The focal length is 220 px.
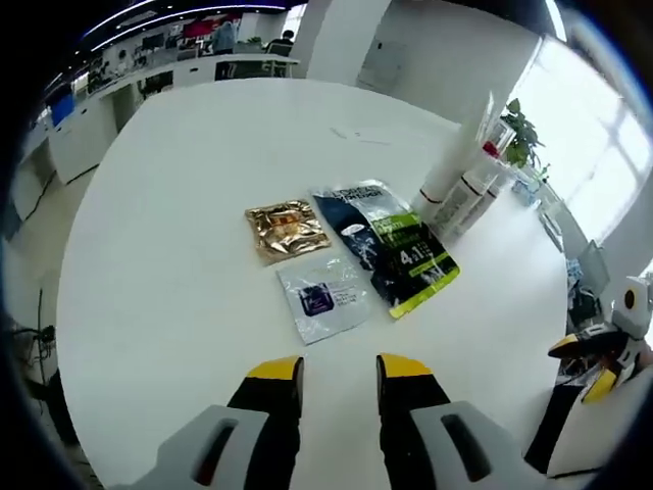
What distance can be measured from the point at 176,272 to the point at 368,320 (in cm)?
15.9

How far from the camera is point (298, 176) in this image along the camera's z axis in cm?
23.9

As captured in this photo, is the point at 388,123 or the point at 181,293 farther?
the point at 388,123

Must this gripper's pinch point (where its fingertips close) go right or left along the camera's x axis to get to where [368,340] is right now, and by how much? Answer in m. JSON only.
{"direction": "right", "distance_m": 0.027}

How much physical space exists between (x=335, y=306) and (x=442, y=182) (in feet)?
0.561

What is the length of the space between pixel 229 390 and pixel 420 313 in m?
0.165

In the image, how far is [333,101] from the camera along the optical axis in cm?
49.0

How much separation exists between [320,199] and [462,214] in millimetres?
157

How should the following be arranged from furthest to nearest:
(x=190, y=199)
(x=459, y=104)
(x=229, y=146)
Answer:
(x=459, y=104) > (x=229, y=146) > (x=190, y=199)

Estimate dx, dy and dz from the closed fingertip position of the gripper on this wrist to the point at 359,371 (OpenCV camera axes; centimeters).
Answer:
(1.9, 2.9, 1.4)

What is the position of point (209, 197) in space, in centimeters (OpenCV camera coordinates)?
(-12.8, -6.2, 18.6)

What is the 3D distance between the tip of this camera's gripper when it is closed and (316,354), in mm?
23

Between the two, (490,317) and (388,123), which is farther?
(388,123)

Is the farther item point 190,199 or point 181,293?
point 190,199

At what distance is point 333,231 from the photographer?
0.666 feet

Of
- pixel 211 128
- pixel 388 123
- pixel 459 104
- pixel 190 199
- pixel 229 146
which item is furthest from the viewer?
pixel 459 104

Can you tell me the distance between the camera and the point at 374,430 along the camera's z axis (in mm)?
114

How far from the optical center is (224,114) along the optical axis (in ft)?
1.000

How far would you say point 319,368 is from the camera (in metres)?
0.132

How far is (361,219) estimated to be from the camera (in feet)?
0.714

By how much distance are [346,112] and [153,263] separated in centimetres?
51.0

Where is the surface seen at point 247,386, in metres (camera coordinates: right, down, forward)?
(-0.037, 0.053, 0.073)

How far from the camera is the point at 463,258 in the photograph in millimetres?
244

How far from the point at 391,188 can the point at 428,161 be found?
20.1cm

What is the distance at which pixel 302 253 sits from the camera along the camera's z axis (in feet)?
0.591

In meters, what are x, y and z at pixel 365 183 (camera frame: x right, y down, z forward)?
(0.038, -0.096, 0.261)

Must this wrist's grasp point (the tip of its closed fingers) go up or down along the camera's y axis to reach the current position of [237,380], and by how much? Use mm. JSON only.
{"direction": "down", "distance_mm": 27}
